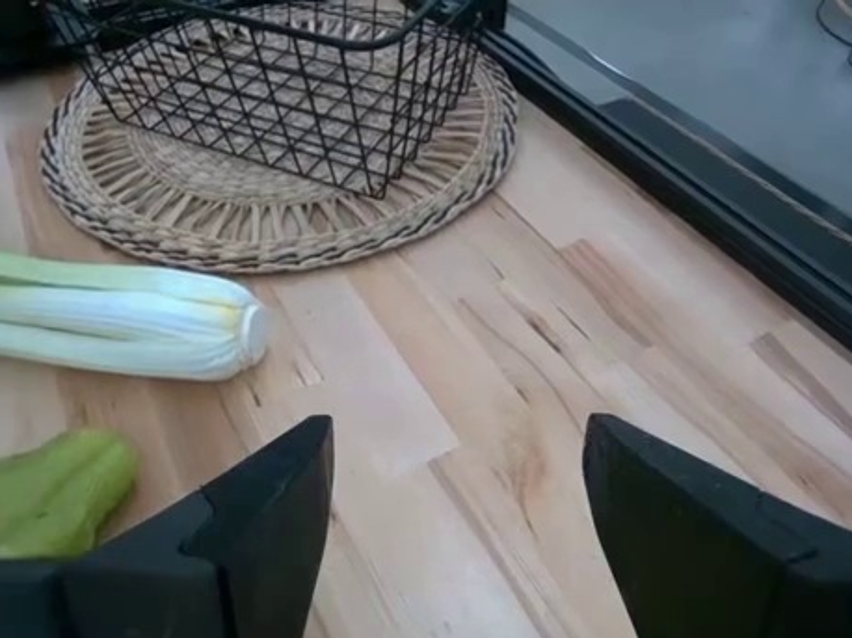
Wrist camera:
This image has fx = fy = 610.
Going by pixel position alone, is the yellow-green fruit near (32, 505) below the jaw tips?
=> Yes.
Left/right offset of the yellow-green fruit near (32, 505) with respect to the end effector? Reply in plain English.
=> 6.2 inches left, roughly.
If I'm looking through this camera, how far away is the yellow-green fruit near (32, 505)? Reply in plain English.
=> It's 9.2 inches away.
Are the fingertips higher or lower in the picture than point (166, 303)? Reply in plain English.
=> The fingertips are lower in the picture.
